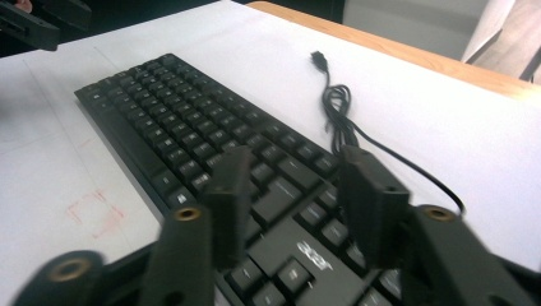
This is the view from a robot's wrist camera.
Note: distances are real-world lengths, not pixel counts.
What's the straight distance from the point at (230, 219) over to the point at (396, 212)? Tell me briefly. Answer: Around 4.5 cm, point to point.
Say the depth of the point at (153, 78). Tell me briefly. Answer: Depth: 31.8 cm.
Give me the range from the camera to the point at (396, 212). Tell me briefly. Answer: 7.4 cm or so.
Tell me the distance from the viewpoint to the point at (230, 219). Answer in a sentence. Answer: It's 7.8 cm away.
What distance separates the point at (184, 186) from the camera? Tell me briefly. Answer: Depth: 20.5 cm.
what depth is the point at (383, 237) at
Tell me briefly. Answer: Looks like 7.6 cm.
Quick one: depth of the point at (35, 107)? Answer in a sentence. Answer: That's 31.7 cm.
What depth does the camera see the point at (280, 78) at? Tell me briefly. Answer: 35.3 cm or so.
